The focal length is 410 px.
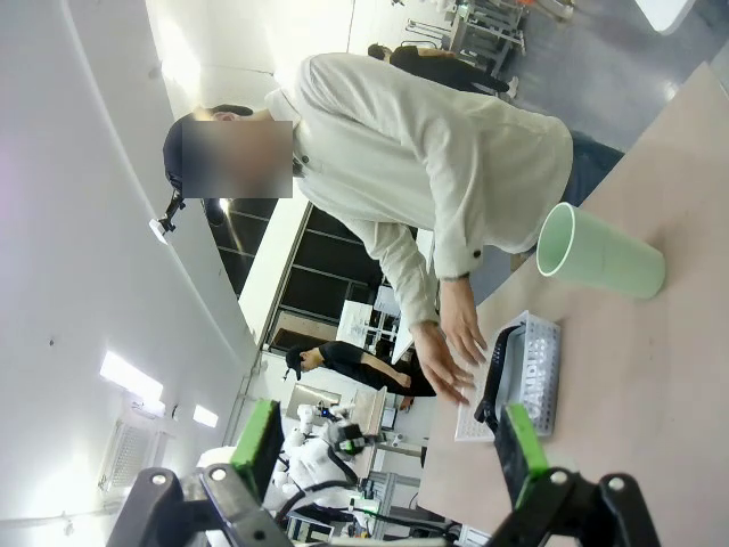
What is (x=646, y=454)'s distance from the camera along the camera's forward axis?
1.190 feet

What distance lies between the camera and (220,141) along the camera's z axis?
31.23 inches

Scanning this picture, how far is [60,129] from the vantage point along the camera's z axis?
4.569ft

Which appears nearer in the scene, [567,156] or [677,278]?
[677,278]

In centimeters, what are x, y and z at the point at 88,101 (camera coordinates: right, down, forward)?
(-131.0, -84.9, 151.1)

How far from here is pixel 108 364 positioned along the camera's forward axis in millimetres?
2173

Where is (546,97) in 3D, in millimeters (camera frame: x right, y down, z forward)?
(1368, -1390, 2700)

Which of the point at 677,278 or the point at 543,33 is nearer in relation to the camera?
the point at 677,278

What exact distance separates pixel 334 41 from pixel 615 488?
4301 mm

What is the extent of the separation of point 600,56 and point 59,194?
2.994 metres

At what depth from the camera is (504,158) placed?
77.6 cm

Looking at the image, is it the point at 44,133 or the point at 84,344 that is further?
the point at 84,344

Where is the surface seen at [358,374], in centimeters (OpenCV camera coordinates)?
(-4.5, 61.2, 267.6)

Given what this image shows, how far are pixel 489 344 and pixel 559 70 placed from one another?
8.325ft

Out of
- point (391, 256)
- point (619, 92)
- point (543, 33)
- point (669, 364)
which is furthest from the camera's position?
point (543, 33)

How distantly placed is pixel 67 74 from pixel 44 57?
0.565 feet

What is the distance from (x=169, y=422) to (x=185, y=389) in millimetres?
364

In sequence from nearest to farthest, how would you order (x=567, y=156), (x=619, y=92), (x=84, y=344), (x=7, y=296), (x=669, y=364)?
(x=669, y=364), (x=567, y=156), (x=7, y=296), (x=619, y=92), (x=84, y=344)

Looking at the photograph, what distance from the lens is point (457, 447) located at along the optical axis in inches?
39.22

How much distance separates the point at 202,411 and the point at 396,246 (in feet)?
12.073

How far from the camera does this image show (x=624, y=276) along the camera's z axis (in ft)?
1.357

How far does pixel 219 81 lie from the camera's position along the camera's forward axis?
13.223 ft

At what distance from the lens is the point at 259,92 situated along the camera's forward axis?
413.6cm
